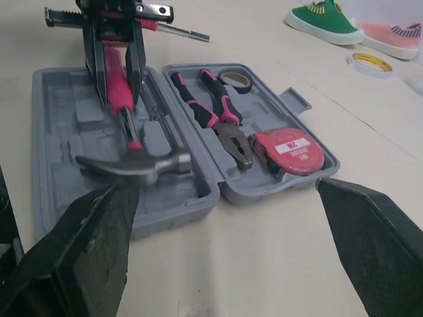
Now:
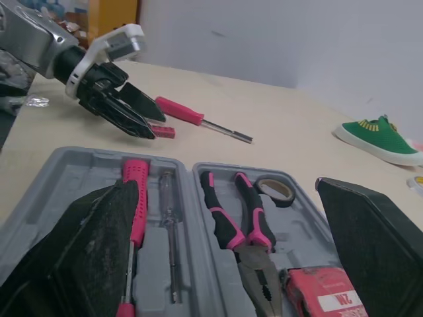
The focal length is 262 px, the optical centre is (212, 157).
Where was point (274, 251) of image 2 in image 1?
[241, 125]
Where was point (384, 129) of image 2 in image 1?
[330, 11]
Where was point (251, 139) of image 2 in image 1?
[208, 37]
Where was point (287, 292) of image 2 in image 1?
[254, 149]
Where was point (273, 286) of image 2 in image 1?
[245, 145]
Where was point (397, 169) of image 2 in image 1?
[339, 48]
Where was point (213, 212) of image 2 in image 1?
[189, 104]
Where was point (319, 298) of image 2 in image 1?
[276, 146]
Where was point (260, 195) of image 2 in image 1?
[224, 86]
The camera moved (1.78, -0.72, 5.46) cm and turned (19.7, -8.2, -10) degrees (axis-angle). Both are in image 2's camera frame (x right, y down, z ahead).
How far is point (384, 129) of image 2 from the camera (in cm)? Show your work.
Match in image 1: (330, 11)
Lens distortion: small
Without the rotation = (330, 11) rotated by (-19.7, 8.2, 10) degrees = (378, 131)
Disparity in x = 378 - 384 = -6 px, too small to triangulate
Estimated depth ≈ 53.2 cm
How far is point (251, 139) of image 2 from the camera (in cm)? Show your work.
Match in image 1: (208, 37)
Lens distortion: small
Without the rotation = (208, 37) rotated by (-19.7, 8.2, 10) degrees = (256, 138)
Disparity in x = 256 - 251 = 5 px, too small to triangulate
Estimated depth ≈ 42.3 cm
